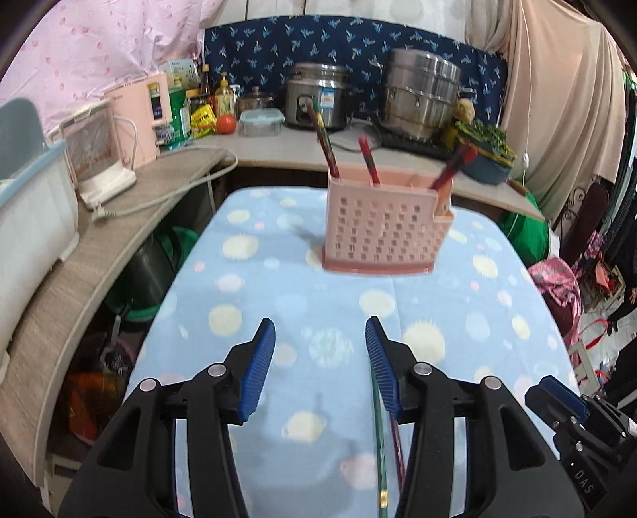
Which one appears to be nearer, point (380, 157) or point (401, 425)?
point (401, 425)

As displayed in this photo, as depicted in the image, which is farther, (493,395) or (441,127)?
(441,127)

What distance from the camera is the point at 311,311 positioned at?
314 mm

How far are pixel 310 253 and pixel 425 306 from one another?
19.7 centimetres

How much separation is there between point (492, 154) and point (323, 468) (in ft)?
2.747

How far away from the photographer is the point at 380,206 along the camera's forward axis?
0.950 ft

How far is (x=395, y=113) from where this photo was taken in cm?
68.1

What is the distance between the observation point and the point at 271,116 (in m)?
0.720

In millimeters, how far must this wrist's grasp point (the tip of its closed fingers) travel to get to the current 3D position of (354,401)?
159

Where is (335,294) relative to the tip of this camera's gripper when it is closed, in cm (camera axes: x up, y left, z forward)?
(-1.5, -2.3, 20.6)

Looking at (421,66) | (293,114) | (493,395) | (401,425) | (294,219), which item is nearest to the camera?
(493,395)

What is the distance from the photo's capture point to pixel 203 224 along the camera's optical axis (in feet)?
2.286

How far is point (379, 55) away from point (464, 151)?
924 mm

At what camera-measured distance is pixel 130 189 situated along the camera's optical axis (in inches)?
15.84

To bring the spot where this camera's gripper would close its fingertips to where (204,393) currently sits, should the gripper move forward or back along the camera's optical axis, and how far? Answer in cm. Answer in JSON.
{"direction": "back", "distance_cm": 6.7}

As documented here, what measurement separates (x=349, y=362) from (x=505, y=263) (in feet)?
1.320

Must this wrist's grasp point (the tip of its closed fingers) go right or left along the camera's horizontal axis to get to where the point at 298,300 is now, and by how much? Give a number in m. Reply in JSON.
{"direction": "left", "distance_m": 0.028}

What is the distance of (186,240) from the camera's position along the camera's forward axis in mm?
650

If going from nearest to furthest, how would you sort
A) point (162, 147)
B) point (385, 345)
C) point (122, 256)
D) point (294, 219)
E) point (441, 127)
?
point (385, 345), point (122, 256), point (294, 219), point (162, 147), point (441, 127)

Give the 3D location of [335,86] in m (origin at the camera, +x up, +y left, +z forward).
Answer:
(0.589, -0.057, 0.691)

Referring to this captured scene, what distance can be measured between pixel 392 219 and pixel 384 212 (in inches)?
0.65

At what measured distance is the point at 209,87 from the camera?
78.0 centimetres

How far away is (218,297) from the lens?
0.318 meters

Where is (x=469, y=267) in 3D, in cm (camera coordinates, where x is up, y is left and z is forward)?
(-1.7, -27.5, 38.9)

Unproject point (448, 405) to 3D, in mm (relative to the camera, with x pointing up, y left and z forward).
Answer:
(-44, -39, 57)

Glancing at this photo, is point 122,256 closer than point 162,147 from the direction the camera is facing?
Yes

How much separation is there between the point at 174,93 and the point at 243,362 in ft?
2.614
